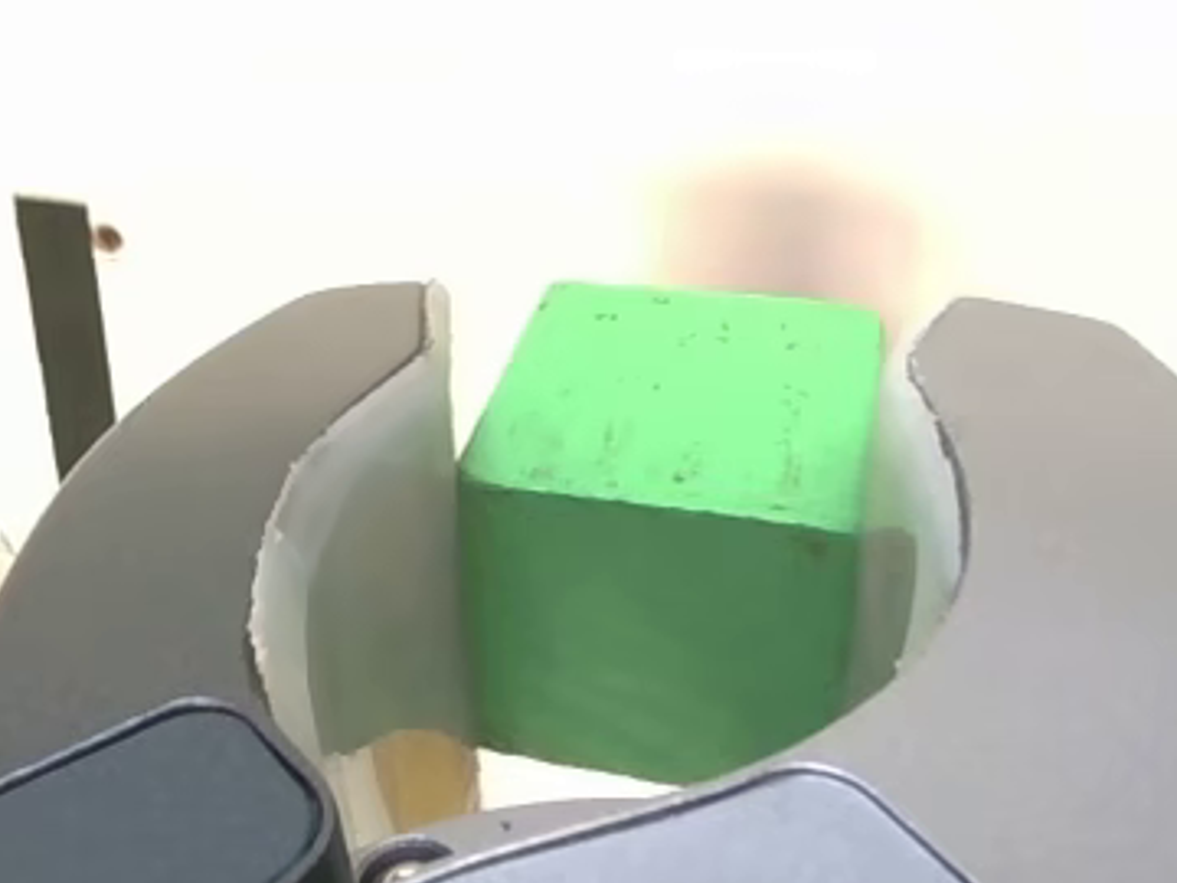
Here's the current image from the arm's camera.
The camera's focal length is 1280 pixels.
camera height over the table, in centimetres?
It's 27.2 cm up.
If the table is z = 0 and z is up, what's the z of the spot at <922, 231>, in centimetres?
It's 0.0 cm up.
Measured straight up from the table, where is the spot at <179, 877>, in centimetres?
Its height is 23.2 cm.
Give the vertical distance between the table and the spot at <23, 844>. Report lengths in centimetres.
Its height is 23.0 cm.
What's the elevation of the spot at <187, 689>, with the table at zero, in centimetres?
Its height is 21.9 cm.
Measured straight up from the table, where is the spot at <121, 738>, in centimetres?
It's 22.3 cm up.
